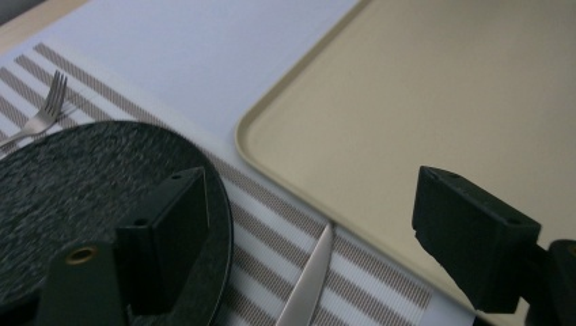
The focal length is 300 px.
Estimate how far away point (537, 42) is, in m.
0.293
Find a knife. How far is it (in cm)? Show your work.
Position in the image: (296, 314)
Endpoints: (301, 273), (322, 283)
Apparent size = √((322 − 301)² + (283 − 273)²) = 23 px
True size ≈ 1.5 cm
Depth = focal length × true size / apparent size = 300 × 1.5 / 23 = 19.6 cm
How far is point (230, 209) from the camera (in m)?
0.205
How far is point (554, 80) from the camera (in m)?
0.267
